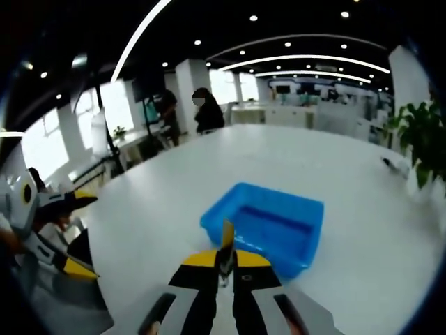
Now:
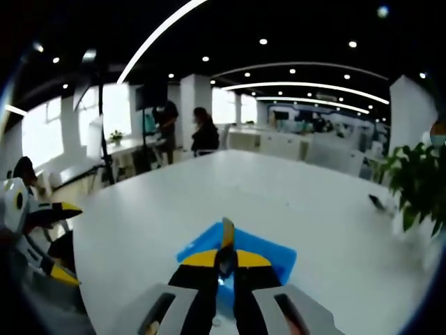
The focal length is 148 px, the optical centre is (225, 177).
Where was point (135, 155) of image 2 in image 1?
[141, 147]
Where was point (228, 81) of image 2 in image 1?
[224, 61]
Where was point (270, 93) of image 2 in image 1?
[268, 69]
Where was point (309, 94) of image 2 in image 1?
[308, 66]
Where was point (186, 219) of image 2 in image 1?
[201, 190]
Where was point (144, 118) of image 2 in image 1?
[145, 108]
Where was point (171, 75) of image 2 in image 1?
[164, 64]
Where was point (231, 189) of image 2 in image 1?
[243, 158]
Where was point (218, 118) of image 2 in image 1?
[219, 100]
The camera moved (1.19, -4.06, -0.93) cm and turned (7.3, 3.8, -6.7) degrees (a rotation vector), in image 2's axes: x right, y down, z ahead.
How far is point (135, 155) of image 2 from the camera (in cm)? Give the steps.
Same point in image 1: (141, 147)
Lens distortion: too large to triangulate
Depth by eye ≈ 223.9 cm
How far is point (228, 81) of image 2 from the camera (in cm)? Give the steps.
Same point in image 1: (224, 61)
Lens distortion: too large to triangulate
Depth by eye ≈ 415.7 cm
